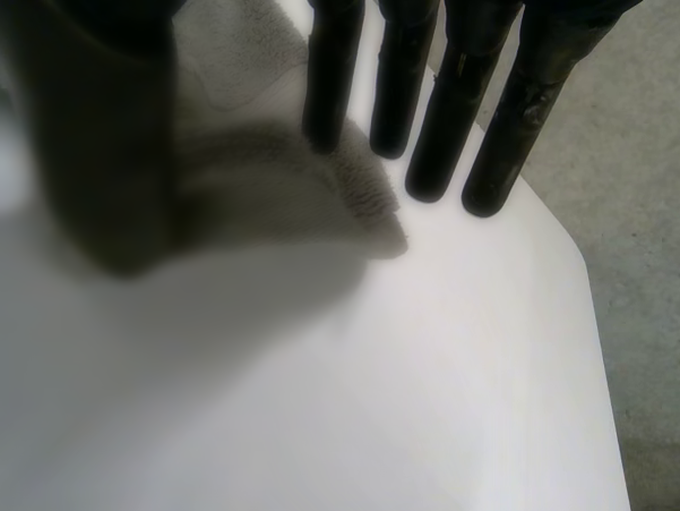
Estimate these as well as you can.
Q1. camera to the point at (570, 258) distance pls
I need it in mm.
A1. 581

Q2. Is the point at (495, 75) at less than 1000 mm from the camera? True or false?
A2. True.

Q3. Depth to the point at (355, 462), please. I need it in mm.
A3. 173

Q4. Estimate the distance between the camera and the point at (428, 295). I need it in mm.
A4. 277

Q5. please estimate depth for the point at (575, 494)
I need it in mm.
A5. 291

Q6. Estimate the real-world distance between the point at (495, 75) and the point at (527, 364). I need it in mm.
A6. 430

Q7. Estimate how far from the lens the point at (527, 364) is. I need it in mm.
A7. 328

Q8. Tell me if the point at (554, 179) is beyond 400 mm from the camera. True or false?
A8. True.

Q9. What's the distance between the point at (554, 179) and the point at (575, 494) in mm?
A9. 464

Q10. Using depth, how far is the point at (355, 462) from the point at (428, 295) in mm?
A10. 127

